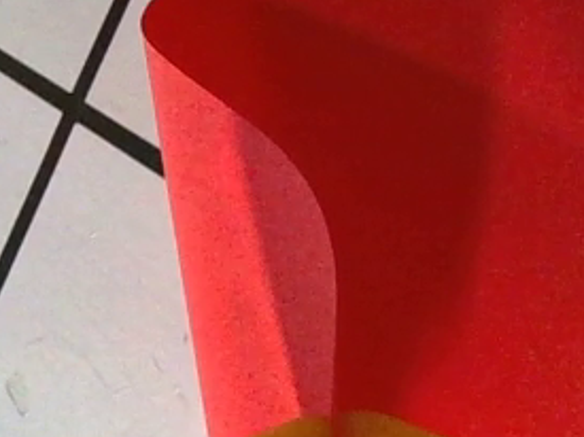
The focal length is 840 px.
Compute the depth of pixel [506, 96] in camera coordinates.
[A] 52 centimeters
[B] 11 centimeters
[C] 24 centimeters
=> [B]
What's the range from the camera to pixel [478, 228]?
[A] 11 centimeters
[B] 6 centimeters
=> [A]
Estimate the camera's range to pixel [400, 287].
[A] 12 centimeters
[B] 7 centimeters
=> [A]
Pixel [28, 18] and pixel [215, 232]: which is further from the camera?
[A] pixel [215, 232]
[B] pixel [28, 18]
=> [B]
